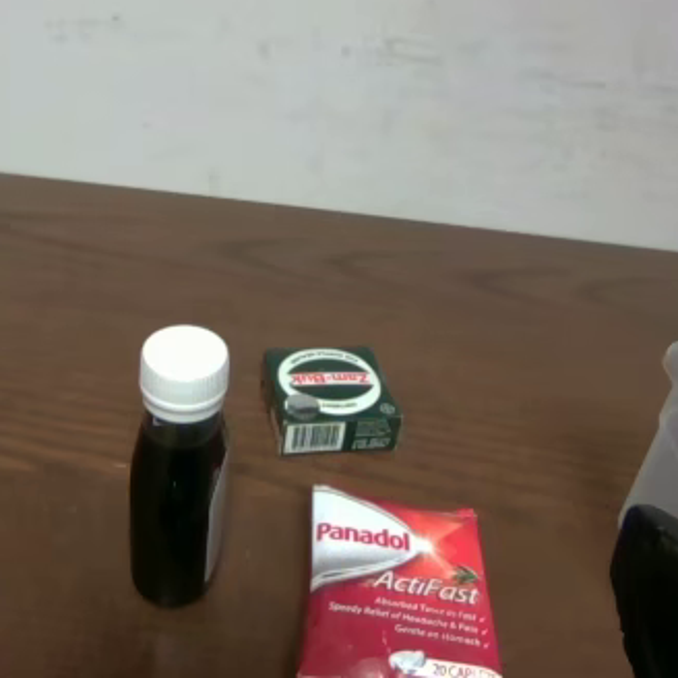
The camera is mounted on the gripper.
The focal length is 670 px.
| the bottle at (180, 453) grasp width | 33 mm. |
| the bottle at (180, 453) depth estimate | 228 mm. |
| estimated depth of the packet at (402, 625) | 233 mm. |
